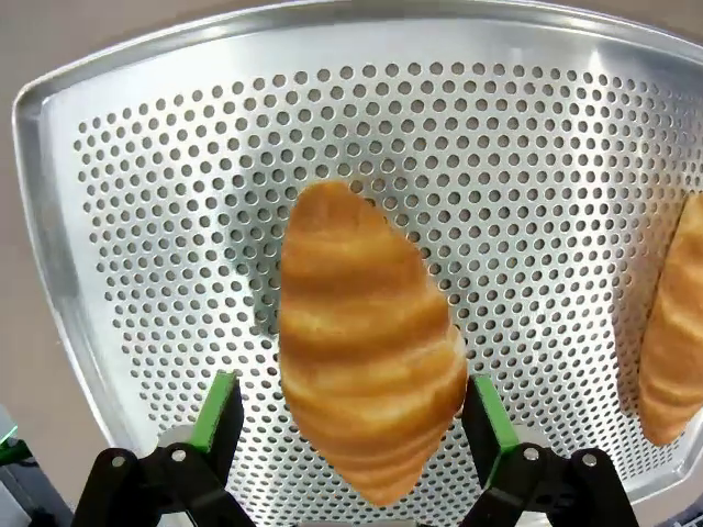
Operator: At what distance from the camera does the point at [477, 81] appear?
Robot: I'd say 13 cm.
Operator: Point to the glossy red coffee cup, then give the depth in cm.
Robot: I can't tell, because I don't see any glossy red coffee cup.
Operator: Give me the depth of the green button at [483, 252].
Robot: There isn't a green button in this view.
